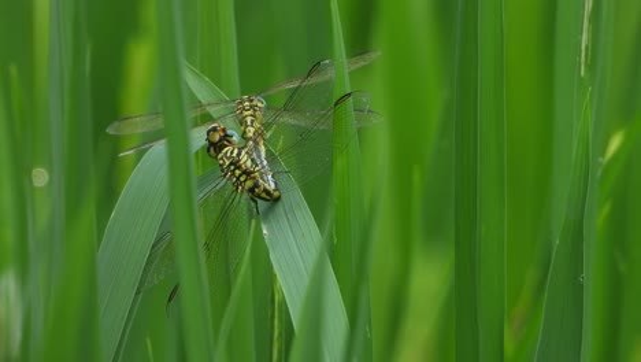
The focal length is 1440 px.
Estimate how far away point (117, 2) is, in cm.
39.2
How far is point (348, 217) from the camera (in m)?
0.303
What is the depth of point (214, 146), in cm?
35.1
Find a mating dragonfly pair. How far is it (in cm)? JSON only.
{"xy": [260, 148], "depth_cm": 36.2}
